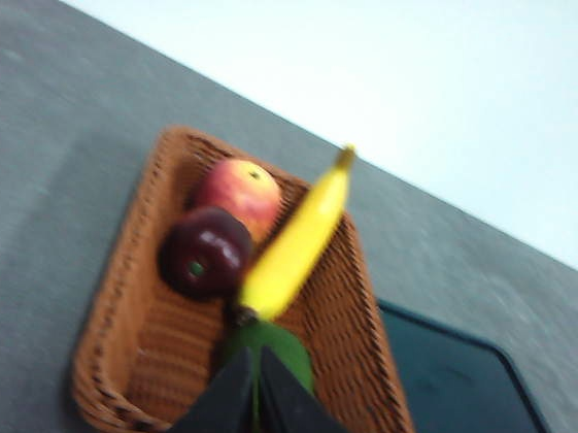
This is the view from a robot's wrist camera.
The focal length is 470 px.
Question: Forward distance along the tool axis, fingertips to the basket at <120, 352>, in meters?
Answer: It's 0.105 meters.

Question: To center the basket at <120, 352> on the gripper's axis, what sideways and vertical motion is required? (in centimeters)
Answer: Move 7.2 centimeters left and 6.5 centimeters down.

